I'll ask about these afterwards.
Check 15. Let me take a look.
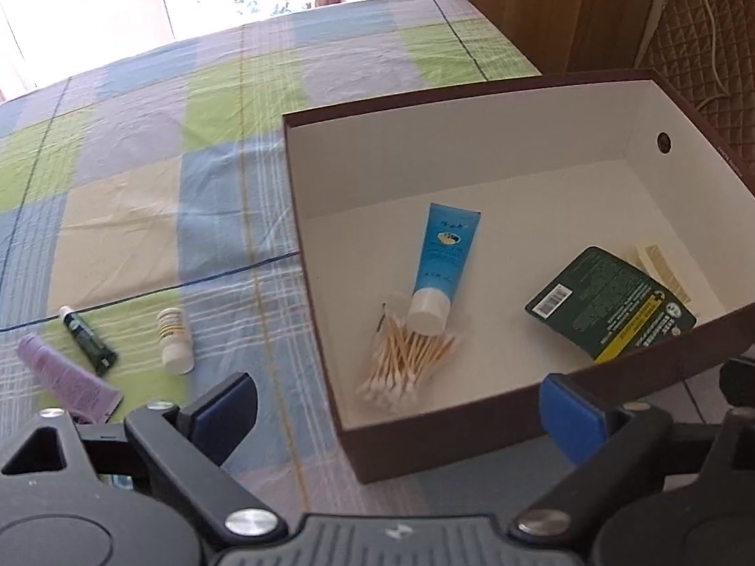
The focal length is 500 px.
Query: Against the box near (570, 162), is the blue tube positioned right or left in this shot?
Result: left
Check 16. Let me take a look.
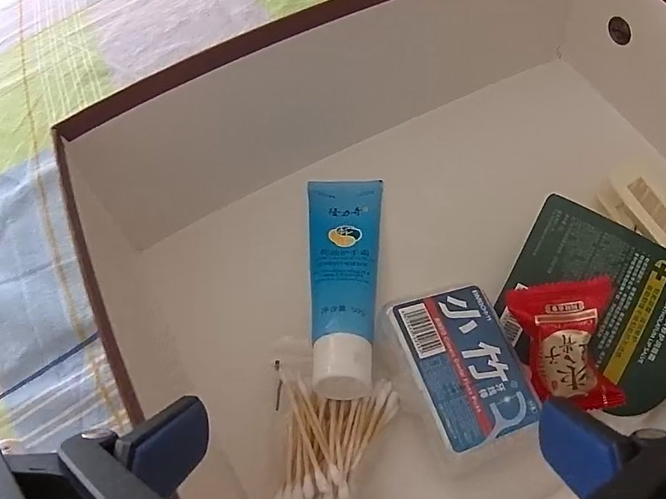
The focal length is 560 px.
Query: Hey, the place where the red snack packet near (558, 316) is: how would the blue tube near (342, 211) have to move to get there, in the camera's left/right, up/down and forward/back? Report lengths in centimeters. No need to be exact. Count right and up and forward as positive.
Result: [11, -6, -7]
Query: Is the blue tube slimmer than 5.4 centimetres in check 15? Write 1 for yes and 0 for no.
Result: 1
